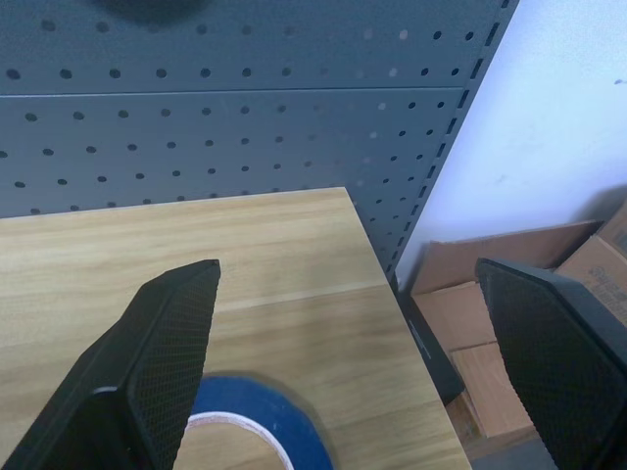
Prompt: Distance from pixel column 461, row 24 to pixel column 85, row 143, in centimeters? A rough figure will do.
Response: Just about 24 centimeters.

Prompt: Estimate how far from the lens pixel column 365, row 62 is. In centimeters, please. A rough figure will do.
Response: Maybe 23 centimeters.

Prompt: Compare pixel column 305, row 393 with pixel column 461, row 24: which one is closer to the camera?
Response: That's pixel column 305, row 393.

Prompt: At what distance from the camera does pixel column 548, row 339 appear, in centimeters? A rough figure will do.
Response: I'd estimate 7 centimeters.

